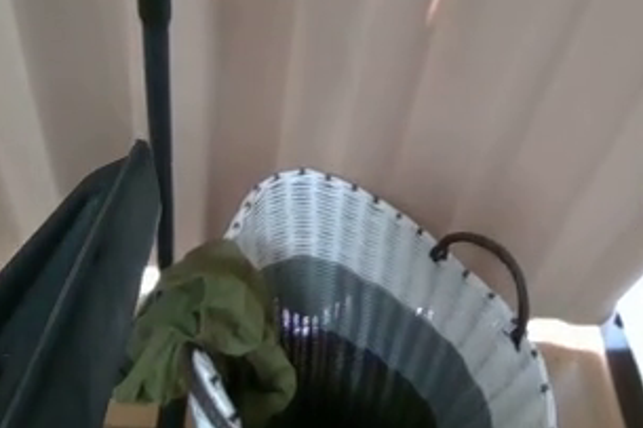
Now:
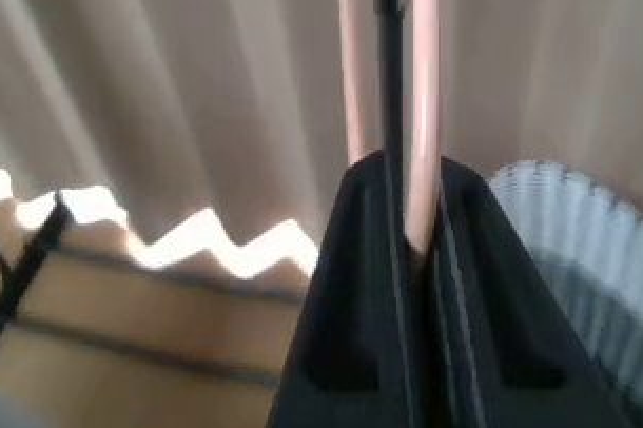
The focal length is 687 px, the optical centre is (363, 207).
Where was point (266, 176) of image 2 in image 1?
[4, 211]
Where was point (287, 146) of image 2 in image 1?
[25, 171]
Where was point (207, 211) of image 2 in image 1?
out of view
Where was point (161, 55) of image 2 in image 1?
out of view
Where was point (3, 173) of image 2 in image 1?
out of view
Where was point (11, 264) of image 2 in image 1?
out of view
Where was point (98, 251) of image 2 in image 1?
out of view
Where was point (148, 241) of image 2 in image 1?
out of view
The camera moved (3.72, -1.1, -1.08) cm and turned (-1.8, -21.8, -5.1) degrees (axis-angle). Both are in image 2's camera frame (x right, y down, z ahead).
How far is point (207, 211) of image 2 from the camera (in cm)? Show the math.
In image 1: out of view, so can't triangulate
Depth: about 120.5 cm
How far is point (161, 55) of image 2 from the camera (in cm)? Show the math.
In image 1: out of view, so can't triangulate
Depth: about 93.5 cm
